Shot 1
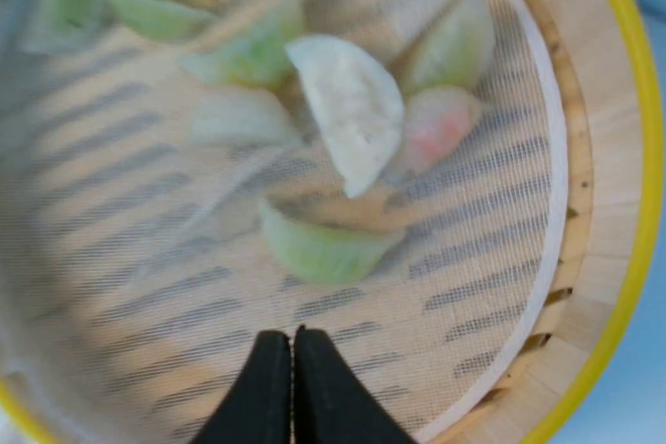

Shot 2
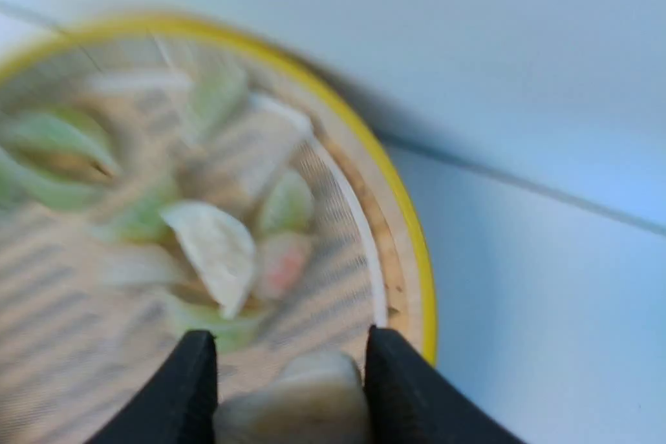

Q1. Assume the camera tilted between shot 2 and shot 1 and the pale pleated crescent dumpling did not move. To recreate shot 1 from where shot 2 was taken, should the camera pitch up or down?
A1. down

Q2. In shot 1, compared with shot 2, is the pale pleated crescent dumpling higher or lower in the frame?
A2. higher

